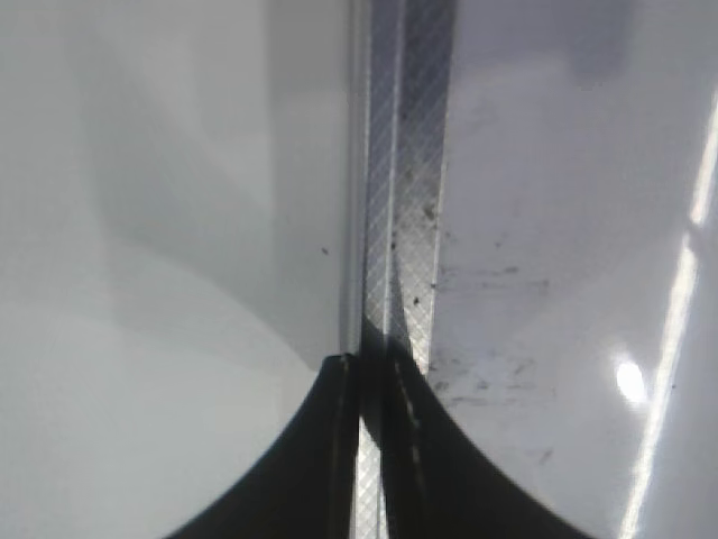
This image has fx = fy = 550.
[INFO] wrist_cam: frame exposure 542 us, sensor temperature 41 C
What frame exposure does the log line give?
The log line gives a frame exposure of 542 us.
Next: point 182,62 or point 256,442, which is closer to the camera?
point 182,62
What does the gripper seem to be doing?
Holding or touching a thin strip
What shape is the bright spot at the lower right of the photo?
A small oval
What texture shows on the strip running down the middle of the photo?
It has a fine criss-cross pattern of thin lines.
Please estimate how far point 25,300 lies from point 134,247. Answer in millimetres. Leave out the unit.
26
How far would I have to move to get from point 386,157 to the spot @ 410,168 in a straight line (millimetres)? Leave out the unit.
6
